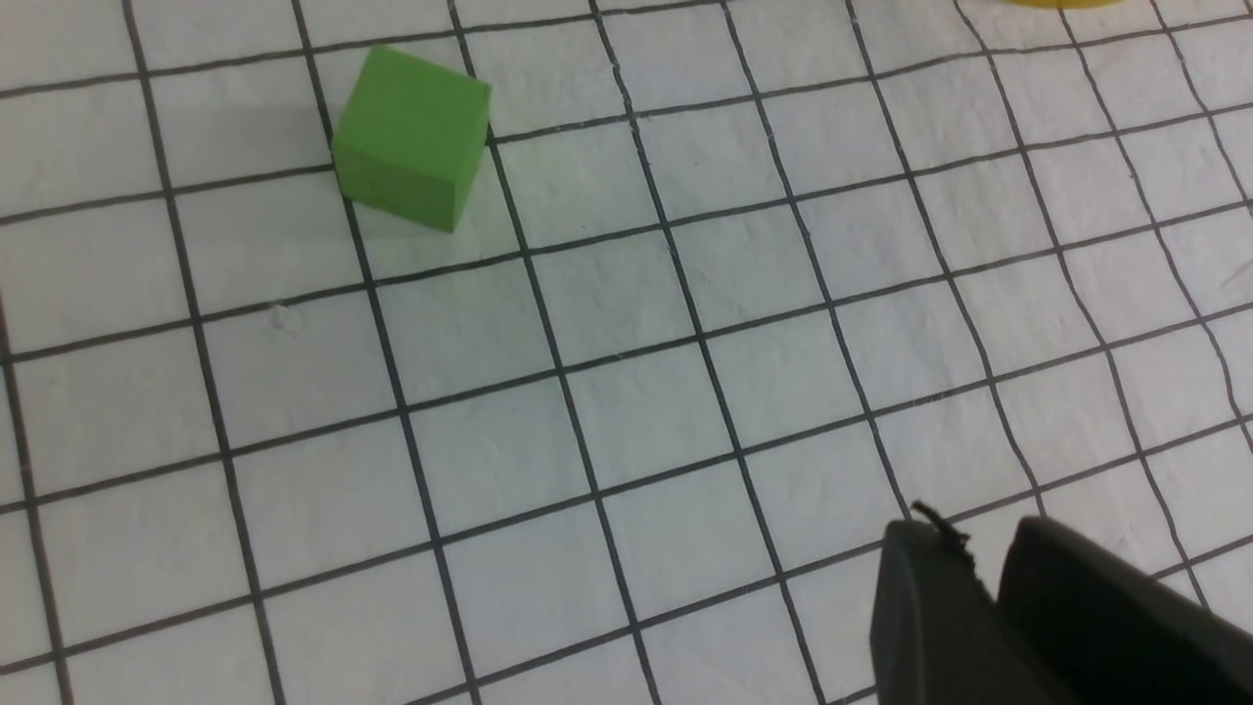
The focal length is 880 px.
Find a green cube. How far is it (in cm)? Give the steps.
Pixel: (411, 135)
Edge pixels: (385, 210), (435, 65)
Size in pixels = √((435 - 385)² + (210 - 65)²) = 153 px
Real size ≈ 4.5 cm
Depth = focal length · real size / size in pixels = 880 · 4.5 / 153 = 25.9 cm
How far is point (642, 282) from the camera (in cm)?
28.3
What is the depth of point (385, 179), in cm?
24.8
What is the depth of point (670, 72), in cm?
30.4
